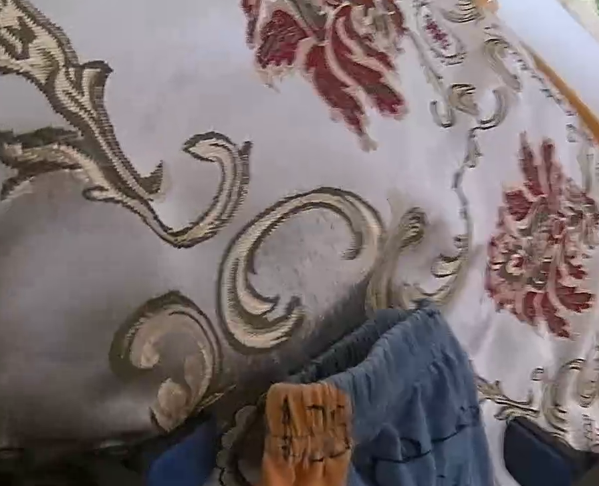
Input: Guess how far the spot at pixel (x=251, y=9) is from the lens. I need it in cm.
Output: 15.0 cm.
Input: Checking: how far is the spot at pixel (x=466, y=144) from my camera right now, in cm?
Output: 30.3 cm.
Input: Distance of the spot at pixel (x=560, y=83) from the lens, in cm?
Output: 56.1 cm.
